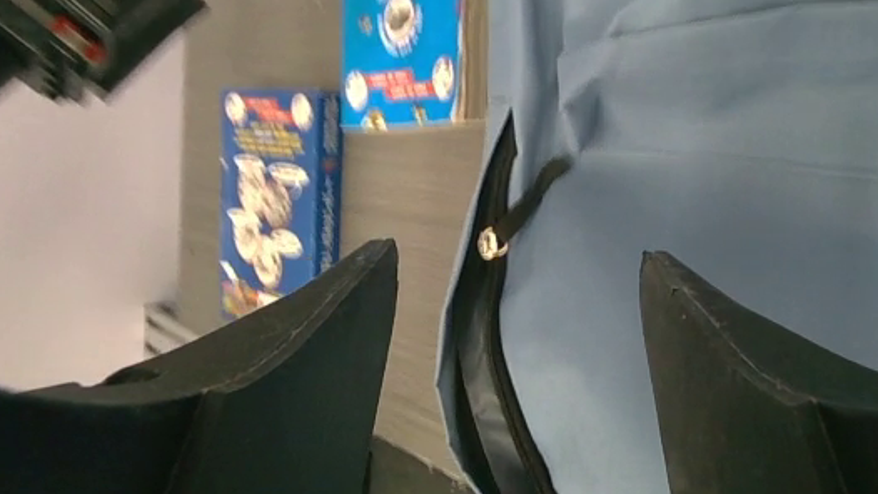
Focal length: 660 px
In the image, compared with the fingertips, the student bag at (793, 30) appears higher.
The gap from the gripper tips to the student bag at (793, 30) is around 0.148 meters.
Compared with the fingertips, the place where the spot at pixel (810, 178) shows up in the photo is higher.
